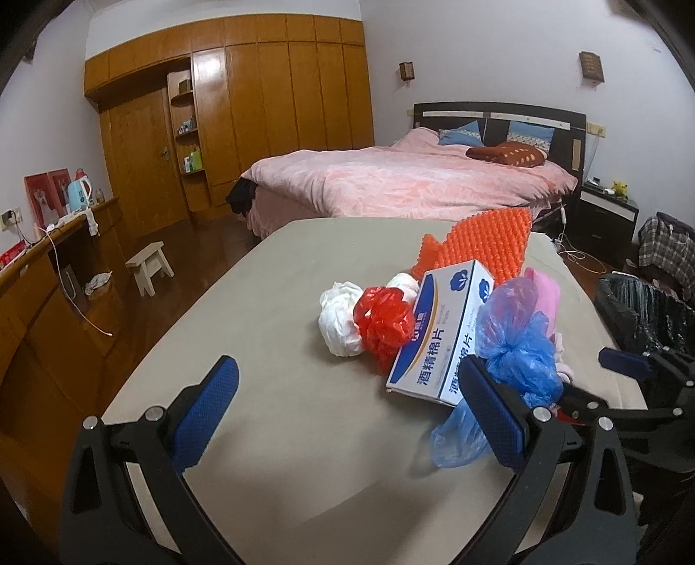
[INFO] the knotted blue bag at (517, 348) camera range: 14.3 centimetres
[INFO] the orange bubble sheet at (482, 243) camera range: 23.4 centimetres
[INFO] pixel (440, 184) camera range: 79.5 centimetres
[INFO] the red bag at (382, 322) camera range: 18.9 centimetres
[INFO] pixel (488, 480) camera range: 12.6 centimetres
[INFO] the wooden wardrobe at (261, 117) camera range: 253.1 centimetres
